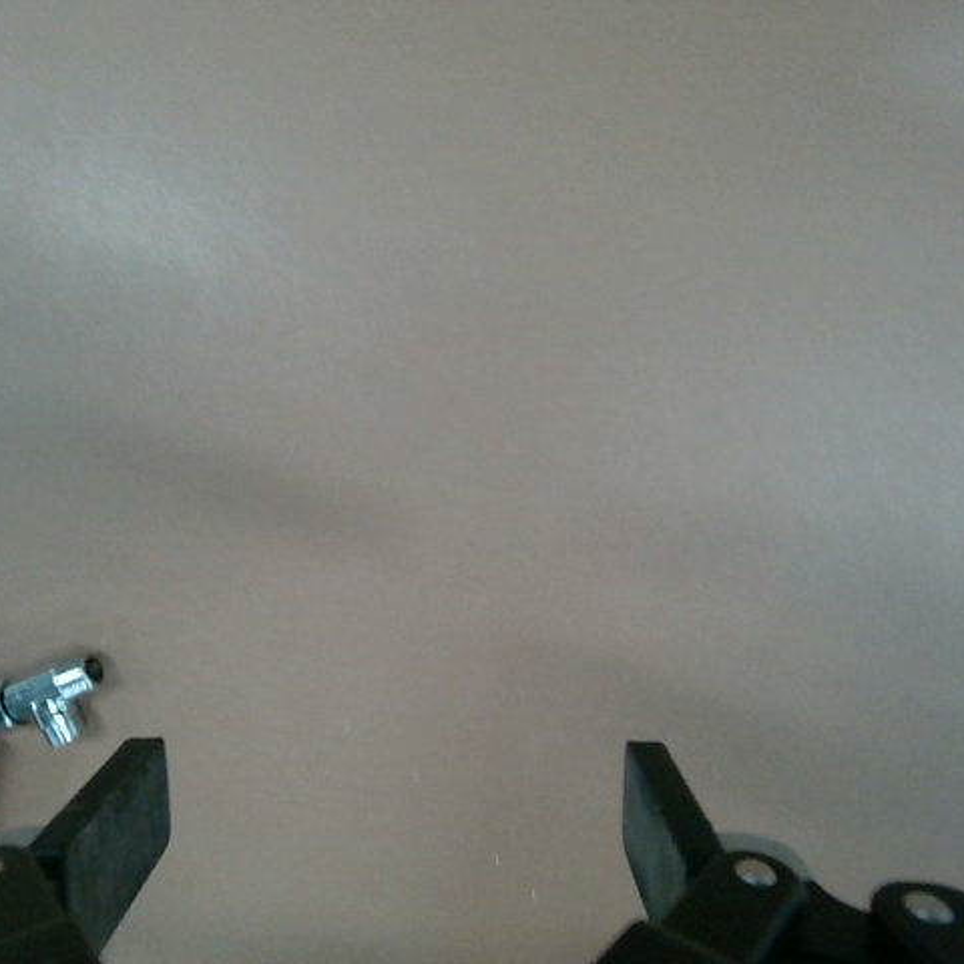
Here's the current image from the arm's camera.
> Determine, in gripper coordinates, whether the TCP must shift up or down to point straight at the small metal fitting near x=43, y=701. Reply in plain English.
To aim directly at the small metal fitting near x=43, y=701, the end effector must shift, in its own frame, down.
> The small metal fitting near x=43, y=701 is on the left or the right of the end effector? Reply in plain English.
Relative to the gripper, the small metal fitting near x=43, y=701 is on the left.
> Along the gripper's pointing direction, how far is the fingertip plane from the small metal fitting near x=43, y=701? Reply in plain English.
Moving straight along its axis, the tool tip reaches the level of the small metal fitting near x=43, y=701 after 20.7 cm.
